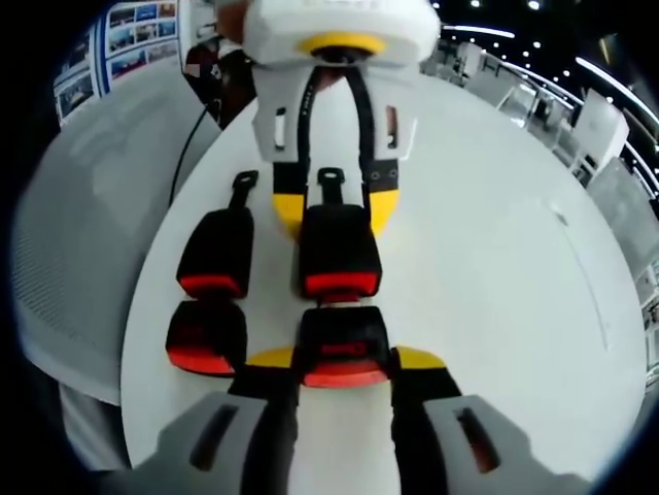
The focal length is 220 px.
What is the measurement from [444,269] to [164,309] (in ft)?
0.78

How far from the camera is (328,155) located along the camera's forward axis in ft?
0.85

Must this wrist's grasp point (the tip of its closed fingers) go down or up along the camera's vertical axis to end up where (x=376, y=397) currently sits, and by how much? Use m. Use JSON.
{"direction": "down", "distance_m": 0.028}

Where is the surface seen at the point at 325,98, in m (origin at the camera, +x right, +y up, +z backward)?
(-0.026, 0.371, -0.430)

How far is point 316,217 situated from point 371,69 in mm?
107

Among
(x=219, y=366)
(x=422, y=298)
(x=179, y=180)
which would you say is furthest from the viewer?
(x=179, y=180)

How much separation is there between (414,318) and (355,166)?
0.602 feet

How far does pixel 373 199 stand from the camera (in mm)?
147

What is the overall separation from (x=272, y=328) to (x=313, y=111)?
0.40 m

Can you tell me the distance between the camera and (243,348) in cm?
11.9

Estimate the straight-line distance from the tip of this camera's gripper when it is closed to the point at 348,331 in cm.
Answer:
2.2

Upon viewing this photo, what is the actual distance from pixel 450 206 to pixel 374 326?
17.0 cm

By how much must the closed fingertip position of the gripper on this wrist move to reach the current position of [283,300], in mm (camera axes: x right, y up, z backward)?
(-41, 28, -22)

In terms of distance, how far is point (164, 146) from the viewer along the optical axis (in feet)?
0.67

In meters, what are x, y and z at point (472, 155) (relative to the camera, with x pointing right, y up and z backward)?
(0.240, 0.173, -0.305)

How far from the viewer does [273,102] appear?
98mm

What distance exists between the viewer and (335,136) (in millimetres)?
293

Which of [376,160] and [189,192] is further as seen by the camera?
[189,192]

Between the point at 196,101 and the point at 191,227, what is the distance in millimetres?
275

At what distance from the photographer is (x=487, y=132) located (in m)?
0.42

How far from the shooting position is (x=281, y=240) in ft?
0.58

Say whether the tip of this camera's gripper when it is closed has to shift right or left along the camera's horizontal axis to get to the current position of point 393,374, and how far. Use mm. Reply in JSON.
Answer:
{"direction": "right", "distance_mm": 23}

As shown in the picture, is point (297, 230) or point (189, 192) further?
point (189, 192)

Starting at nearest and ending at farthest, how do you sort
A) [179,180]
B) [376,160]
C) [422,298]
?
[376,160]
[422,298]
[179,180]

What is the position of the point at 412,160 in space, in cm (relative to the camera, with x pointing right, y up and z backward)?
(10.2, 12.4, -26.4)

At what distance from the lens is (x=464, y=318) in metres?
0.14

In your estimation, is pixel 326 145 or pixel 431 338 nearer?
pixel 431 338
